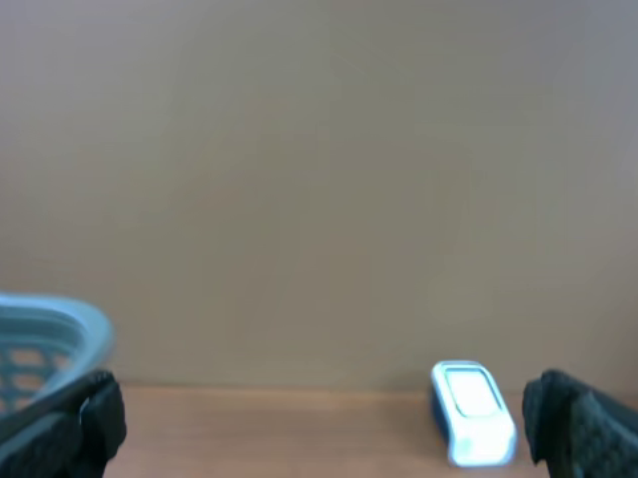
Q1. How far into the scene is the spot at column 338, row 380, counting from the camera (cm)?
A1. Roughly 70.3 centimetres

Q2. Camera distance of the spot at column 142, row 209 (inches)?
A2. Roughly 23.0 inches

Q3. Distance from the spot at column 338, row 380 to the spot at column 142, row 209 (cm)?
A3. Roughly 40.0 centimetres

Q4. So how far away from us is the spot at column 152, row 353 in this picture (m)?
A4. Roughly 0.665 metres

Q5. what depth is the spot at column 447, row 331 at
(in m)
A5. Roughly 0.683 metres

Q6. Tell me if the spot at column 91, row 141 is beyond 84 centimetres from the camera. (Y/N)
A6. N

